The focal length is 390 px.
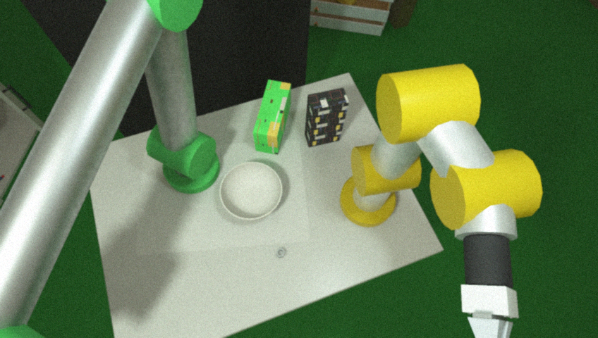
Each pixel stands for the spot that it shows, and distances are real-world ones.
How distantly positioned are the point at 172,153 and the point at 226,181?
15.0 cm

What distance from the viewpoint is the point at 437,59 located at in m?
2.315

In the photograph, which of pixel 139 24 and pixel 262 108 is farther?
pixel 262 108

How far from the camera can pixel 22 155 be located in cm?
195.4

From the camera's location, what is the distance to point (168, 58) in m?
0.627

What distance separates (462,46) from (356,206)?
6.192ft

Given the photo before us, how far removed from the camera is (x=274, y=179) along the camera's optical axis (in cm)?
93.2

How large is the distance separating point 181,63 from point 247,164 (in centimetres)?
33.2

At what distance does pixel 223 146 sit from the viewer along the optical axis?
1.004 metres

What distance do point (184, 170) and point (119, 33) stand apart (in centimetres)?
37.2

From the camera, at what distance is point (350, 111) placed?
1.061 m

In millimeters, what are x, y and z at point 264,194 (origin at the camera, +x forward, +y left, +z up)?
(946, 83, -63)

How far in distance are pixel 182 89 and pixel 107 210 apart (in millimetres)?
417

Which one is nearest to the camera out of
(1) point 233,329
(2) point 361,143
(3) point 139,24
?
(3) point 139,24

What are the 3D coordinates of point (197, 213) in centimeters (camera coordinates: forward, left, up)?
(92.6, 24.2, -10.5)

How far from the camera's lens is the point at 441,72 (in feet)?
1.702

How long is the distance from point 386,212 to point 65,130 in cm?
66.8

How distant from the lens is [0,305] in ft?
1.424

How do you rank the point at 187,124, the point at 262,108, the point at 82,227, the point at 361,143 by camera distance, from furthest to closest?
the point at 82,227, the point at 361,143, the point at 262,108, the point at 187,124

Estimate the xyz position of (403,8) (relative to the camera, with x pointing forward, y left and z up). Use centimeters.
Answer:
(225.9, -61.0, 93.9)

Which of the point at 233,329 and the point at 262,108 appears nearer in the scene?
the point at 233,329

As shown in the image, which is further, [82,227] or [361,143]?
[82,227]

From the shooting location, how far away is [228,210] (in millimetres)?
888
